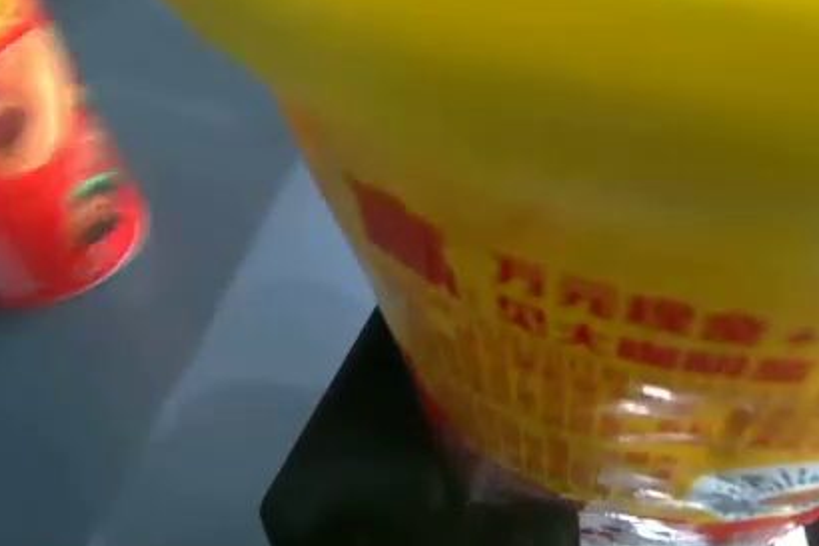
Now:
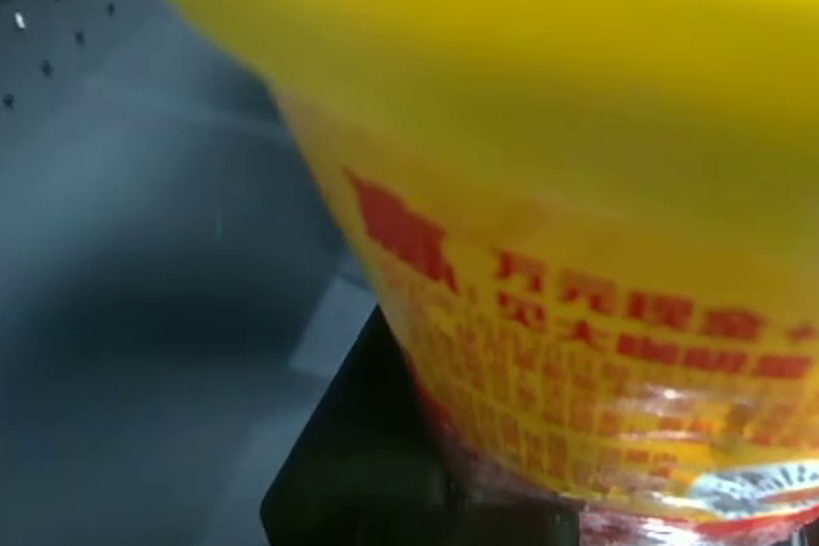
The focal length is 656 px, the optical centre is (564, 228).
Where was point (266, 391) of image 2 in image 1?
[179, 361]
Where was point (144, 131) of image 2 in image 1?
hidden
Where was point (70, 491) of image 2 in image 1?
out of view
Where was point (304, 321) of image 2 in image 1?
[221, 291]
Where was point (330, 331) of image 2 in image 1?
[248, 300]
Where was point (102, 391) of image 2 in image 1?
out of view
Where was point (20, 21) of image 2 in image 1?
out of view
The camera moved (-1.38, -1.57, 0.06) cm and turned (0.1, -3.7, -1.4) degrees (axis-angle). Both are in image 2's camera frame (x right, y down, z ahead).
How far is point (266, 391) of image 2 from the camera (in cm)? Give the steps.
In image 1: (179, 361)
Lens distortion: small
With the camera's turn undone = (179, 361) rotated by (-0.1, 3.7, 1.4) degrees = (231, 349)
Disparity in y = 349 − 391 = -42 px
Pixels from centre = 349 − 228 = 121 px
Depth = (focal length × move down − pixels from centre × move ahead) ÷ disparity = (656 × (-1.57) − 121 × 0.06) ÷ (-42) = (-1029.92 − 7.26) ÷ (-42) = -1037.18 ÷ (-42) = 24.7 cm
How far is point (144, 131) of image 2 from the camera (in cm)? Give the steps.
In image 1: hidden, so can't triangulate
Depth by eye ≈ 31.2 cm
